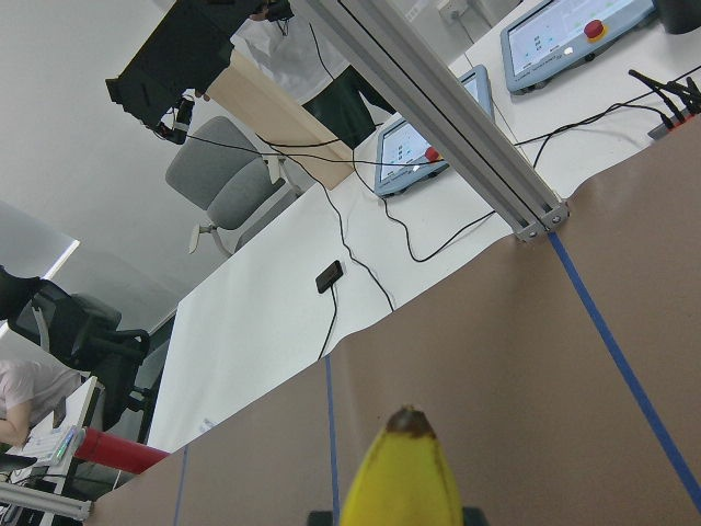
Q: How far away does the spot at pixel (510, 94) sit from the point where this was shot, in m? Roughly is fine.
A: 1.00 meters
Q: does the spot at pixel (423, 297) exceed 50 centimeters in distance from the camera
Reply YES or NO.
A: YES
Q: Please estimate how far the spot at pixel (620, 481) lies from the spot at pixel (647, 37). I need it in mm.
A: 713 millimeters
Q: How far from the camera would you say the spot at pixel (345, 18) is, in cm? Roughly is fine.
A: 44 centimeters
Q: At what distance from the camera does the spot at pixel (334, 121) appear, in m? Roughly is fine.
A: 1.55 meters
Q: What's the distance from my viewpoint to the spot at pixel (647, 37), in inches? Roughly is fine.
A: 32 inches
